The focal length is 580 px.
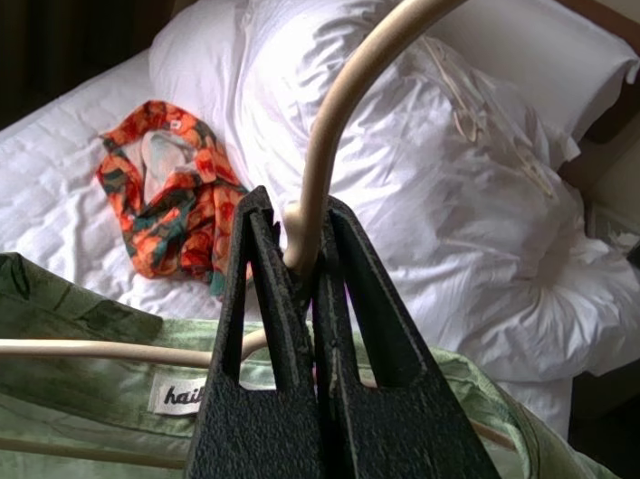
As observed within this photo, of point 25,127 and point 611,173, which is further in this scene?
point 611,173

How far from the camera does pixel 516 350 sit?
1.04m

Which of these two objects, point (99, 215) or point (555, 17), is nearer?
point (99, 215)

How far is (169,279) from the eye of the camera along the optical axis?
3.176 ft

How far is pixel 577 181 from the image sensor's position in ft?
5.74

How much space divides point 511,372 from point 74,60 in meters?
1.72

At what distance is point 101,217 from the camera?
39.05 inches

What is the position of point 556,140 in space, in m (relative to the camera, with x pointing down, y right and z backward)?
(-0.223, 0.523, -1.371)

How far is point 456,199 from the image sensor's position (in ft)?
3.18

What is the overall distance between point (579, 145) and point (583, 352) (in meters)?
0.76

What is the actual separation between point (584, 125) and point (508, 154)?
377mm

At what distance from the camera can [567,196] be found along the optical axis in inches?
49.35

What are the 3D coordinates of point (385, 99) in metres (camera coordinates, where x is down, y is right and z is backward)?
(-0.229, 0.103, -0.971)

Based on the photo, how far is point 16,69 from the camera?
1.75 m

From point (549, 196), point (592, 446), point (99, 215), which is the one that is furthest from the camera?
point (592, 446)

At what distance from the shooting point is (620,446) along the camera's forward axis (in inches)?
67.10

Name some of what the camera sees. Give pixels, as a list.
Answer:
- hanger (421,7)

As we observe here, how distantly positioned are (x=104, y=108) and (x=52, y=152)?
0.18 metres
